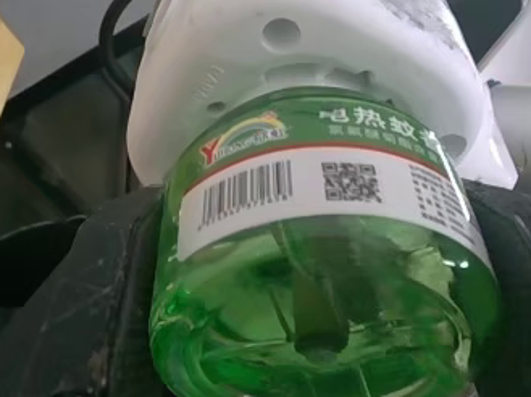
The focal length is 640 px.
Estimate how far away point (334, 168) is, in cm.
6.9
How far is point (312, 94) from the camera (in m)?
0.083
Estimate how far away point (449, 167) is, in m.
0.082
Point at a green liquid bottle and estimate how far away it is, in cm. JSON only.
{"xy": [320, 283], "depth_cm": 6.8}
